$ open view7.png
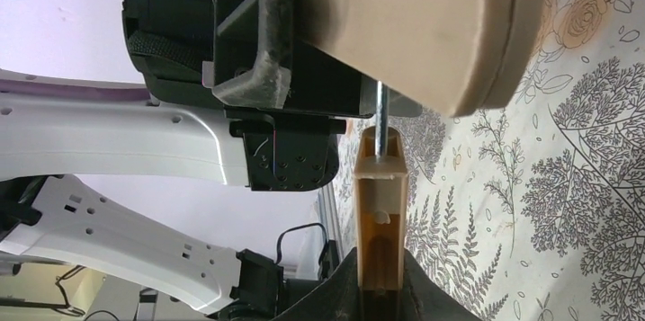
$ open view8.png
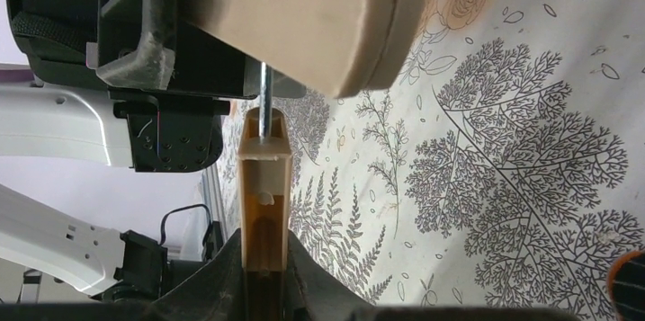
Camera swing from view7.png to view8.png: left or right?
right

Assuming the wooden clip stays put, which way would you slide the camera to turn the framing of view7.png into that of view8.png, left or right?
right

